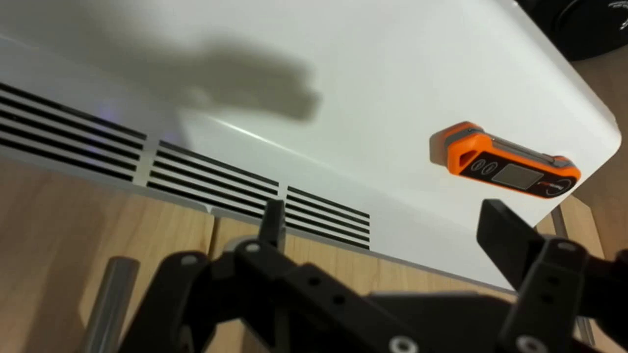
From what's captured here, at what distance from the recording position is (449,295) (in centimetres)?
9.7

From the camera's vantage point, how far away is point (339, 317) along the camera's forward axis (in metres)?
0.079

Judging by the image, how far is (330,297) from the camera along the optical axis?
3.38 inches

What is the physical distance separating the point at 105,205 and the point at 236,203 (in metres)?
0.075

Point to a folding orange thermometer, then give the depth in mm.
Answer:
(510, 164), 291 mm

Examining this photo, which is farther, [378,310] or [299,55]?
[299,55]

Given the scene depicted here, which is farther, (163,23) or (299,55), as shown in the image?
(299,55)

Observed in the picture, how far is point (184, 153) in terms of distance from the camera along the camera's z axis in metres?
0.217

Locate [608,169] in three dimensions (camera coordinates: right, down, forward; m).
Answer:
(0.538, -0.013, 0.662)

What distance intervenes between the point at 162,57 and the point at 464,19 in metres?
0.177

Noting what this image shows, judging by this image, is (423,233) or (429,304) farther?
(423,233)

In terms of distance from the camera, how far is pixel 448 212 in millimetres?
362

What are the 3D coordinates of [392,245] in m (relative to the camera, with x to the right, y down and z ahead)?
(0.065, 0.059, 0.307)

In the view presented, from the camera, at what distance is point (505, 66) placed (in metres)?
0.244

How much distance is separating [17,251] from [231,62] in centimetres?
13.7

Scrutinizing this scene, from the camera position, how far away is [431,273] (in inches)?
12.36

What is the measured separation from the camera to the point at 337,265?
25.1 cm

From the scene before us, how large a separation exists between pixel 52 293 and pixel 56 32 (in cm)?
12.8
